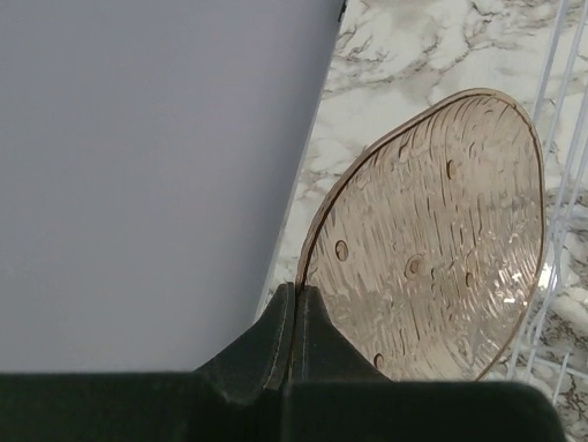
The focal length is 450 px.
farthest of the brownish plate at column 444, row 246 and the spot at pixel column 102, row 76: spot at pixel column 102, row 76
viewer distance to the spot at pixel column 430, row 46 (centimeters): 43
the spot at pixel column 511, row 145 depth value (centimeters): 19
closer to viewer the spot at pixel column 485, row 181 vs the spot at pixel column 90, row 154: spot at pixel column 485, row 181
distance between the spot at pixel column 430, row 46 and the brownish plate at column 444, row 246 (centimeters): 32
